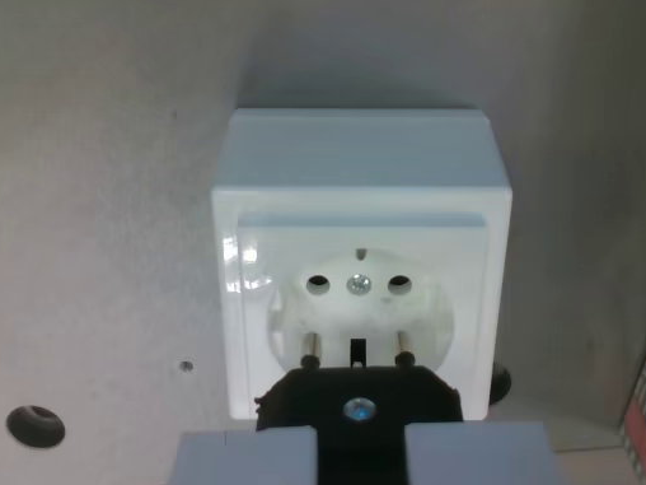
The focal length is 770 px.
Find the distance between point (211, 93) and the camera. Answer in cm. It's 19.1 cm away.
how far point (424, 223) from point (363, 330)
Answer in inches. Best guess: 1.6 in.
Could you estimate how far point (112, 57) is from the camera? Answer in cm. The camera is 18.8 cm from point (112, 57).
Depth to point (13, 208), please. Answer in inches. Roughly 8.2 in from the viewpoint.
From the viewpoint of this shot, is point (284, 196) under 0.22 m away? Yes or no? Yes.
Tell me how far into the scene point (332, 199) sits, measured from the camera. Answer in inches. 6.0 in, roughly.
